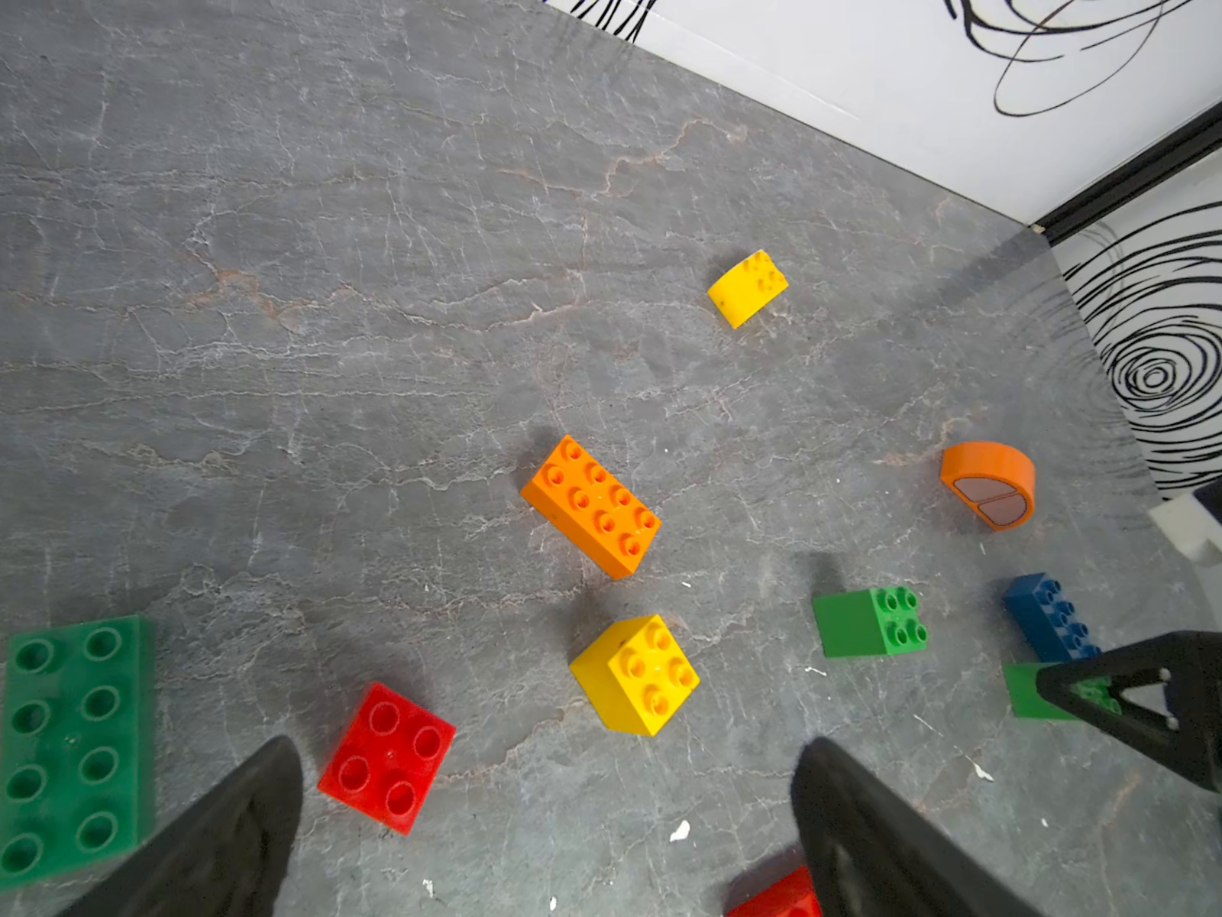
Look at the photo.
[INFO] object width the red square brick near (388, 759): 3 cm
